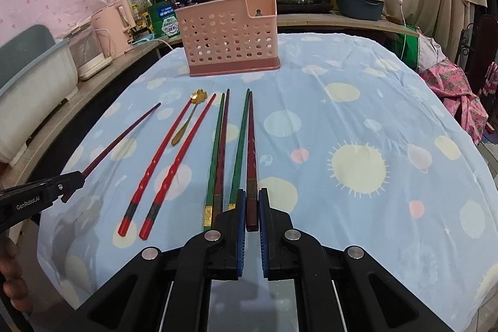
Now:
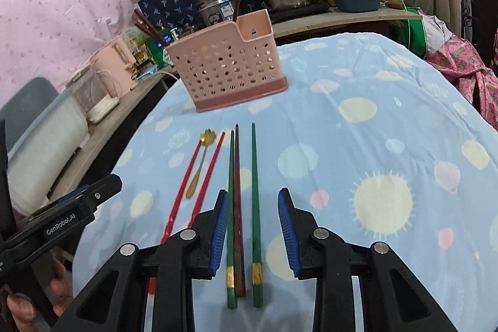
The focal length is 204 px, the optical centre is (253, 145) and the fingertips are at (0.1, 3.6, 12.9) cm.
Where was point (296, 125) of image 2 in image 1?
[284, 95]
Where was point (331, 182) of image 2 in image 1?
[312, 143]
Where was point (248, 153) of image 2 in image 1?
[237, 112]
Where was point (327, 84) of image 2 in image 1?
[317, 69]
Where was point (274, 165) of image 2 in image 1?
[260, 124]
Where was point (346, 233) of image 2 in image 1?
[324, 186]
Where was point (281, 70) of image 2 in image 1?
[276, 50]
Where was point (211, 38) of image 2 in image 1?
[220, 8]
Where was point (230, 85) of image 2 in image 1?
[227, 55]
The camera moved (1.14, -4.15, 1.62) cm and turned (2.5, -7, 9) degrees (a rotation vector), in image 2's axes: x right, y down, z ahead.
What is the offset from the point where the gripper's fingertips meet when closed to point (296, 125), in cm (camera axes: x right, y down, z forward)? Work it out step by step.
Same point in image 1: (284, 95)
Lens distortion: small
Corrected for the turn = (284, 95) rotated by (-2.5, 7, -9) degrees = (302, 97)
Parallax in y = 97 - 125 = -28 px
Pixels from centre = 97 - 145 = -48 px
Depth = (focal length * move down - pixels from centre * move ahead) / parallax = (204 * (-4.15) - (-48) * 1.62) / (-28) = (-846.6 - (-77.76)) / (-28) = -768.84 / (-28) = 27.5 cm
Right of the camera ~ 6.0 cm
Down from the camera ~ -2.8 cm
From the fingertips = (right, down, depth) - fingertips = (6.0, -2.8, 27.5) - (0.1, 3.6, 12.9) = (5.9, -6.4, 14.6) cm
Between the fingers? no
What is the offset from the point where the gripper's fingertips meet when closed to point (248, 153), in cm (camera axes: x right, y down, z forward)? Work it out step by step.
Same point in image 1: (237, 112)
Lens distortion: small
Corrected for the turn = (237, 112) rotated by (-2.5, 7, -9) degrees = (258, 122)
Parallax in y = 122 - 153 = -31 px
Pixels from centre = 122 - 145 = -23 px
Depth = (focal length * move down - pixels from centre * move ahead) / parallax = (204 * (-4.15) - (-23) * 1.62) / (-31) = (-846.6 - (-37.26)) / (-31) = -809.34 / (-31) = 26.1 cm
Right of the camera = (x - centre x) * depth / focal length = (248 - 253) * 26.1 / 204 = -0.6 cm
Down from the camera = (y - centre y) * depth / focal length = (153 - 145) * 26.1 / 204 = 1.0 cm
From the fingertips = (right, down, depth) - fingertips = (-0.6, 1.0, 26.1) - (0.1, 3.6, 12.9) = (-0.7, -2.6, 13.2) cm
Between the fingers? no
